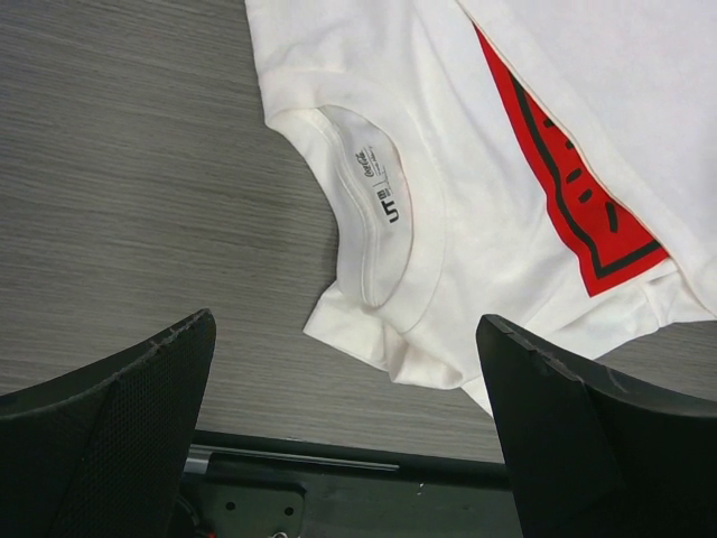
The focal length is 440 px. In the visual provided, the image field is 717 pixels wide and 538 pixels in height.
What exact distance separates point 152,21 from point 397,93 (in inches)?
6.16

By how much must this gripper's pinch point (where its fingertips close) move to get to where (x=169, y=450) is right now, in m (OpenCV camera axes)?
(-0.046, 0.028, -0.036)

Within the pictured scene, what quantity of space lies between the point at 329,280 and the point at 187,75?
157mm

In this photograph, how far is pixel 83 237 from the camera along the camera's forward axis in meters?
0.27

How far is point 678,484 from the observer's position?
0.201 ft

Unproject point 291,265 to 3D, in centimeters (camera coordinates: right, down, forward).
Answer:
(-4.5, -0.4, 29.4)

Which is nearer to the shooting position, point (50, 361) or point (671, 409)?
point (671, 409)

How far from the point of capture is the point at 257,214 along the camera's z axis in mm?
287

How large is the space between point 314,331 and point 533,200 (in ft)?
0.58

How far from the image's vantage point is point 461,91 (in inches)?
11.55

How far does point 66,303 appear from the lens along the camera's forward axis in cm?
27.7

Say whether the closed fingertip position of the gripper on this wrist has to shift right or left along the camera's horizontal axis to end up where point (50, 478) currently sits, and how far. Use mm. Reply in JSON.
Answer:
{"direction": "left", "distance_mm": 45}

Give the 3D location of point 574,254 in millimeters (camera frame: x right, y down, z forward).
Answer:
(148, -11, 301)

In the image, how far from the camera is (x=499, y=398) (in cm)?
13.3

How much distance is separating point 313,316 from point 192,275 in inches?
3.28

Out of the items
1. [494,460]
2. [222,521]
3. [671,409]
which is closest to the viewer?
[671,409]

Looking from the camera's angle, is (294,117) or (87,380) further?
(294,117)

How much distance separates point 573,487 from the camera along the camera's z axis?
89 millimetres

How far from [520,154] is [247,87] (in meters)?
0.19

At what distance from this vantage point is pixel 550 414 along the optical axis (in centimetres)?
9.9

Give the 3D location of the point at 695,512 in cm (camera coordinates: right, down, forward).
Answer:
(4.7, 3.4, 6.2)

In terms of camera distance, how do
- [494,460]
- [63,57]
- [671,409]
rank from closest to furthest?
[671,409]
[63,57]
[494,460]

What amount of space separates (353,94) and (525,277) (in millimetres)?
167

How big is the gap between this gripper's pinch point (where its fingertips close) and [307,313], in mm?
153

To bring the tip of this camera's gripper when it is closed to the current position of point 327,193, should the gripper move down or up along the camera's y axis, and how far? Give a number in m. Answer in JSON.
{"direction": "up", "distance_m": 0.069}

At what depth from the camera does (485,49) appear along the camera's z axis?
293mm

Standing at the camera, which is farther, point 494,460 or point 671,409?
point 494,460
